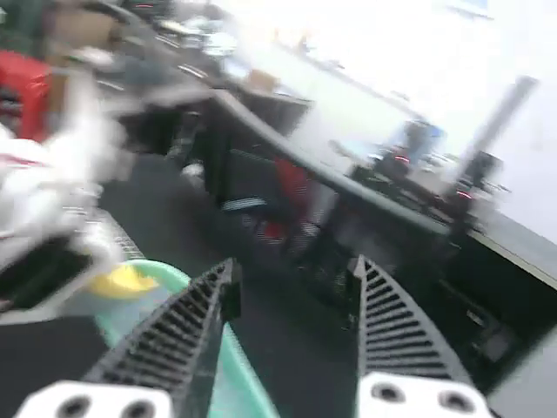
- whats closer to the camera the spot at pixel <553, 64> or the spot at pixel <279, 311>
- The spot at pixel <279, 311>
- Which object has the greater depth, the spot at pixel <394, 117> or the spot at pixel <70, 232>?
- The spot at pixel <394, 117>
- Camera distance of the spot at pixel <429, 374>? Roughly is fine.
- 8 cm
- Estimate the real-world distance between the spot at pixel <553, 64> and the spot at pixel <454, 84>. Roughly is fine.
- 35 cm
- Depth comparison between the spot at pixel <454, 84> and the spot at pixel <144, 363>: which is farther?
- The spot at pixel <454, 84>
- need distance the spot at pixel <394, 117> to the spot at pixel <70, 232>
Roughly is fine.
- 181 cm
